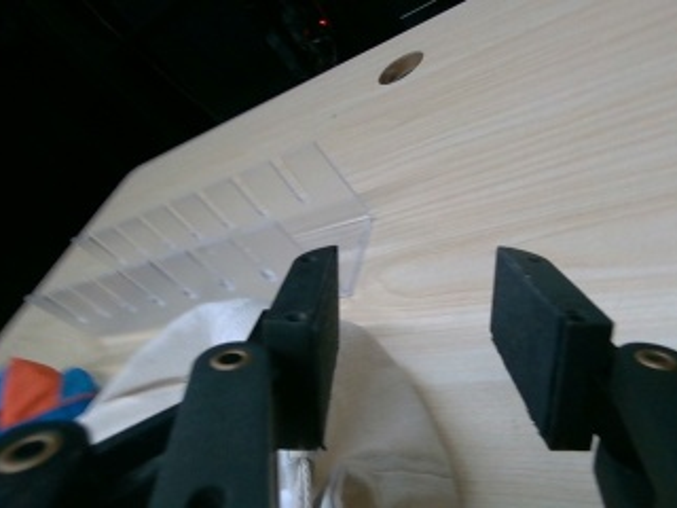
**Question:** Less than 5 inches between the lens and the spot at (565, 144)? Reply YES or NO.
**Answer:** NO

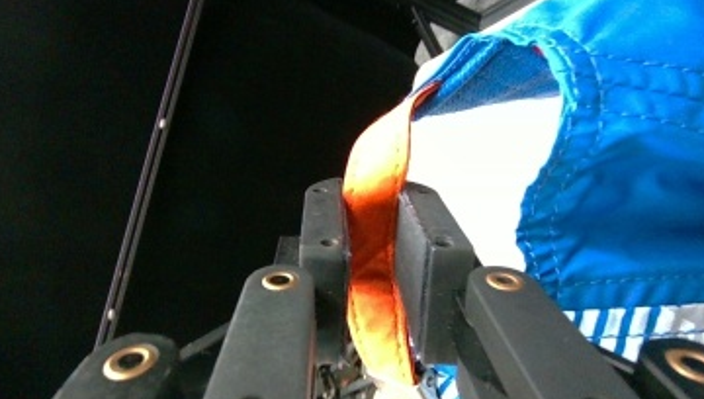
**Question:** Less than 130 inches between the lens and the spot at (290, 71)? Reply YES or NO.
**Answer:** YES

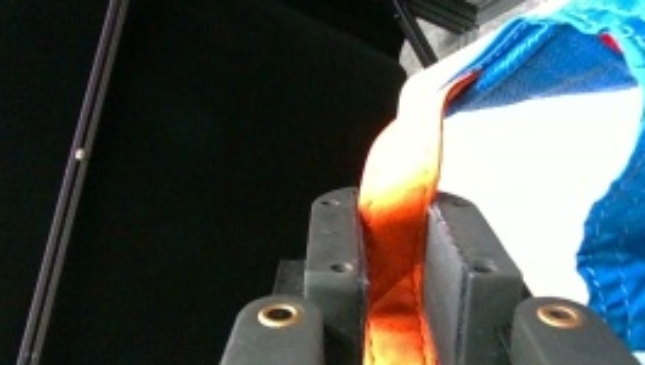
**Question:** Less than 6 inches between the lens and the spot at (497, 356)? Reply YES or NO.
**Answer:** YES

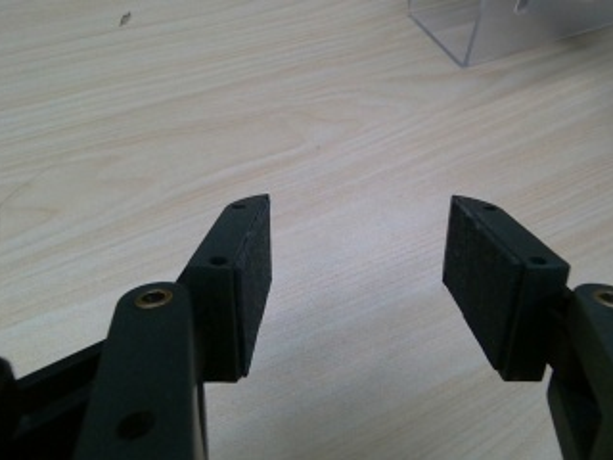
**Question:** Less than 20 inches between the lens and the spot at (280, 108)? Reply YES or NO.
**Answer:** YES

